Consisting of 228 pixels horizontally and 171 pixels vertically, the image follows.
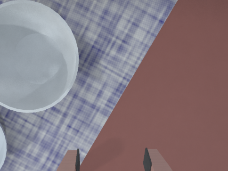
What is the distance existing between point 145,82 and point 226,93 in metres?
0.095

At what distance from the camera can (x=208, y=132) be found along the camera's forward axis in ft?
0.784

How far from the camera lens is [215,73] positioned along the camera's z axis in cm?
23.1

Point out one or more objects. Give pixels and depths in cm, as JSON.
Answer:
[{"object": "bowl", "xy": [25, 56], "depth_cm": 23.0}]

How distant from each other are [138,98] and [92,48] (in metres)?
0.082

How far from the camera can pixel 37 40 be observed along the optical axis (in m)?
0.228

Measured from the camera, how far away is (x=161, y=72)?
0.232 meters

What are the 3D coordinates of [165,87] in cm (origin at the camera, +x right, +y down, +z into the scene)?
(6.1, 0.2, 23.4)

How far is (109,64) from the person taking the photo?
23.3cm

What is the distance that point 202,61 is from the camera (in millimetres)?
230

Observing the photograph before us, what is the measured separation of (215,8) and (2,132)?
0.921 ft

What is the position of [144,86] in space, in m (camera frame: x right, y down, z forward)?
(0.036, 0.001, 0.235)

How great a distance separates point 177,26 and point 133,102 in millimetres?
100

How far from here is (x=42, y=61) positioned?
230 millimetres

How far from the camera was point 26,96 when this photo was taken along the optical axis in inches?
8.73
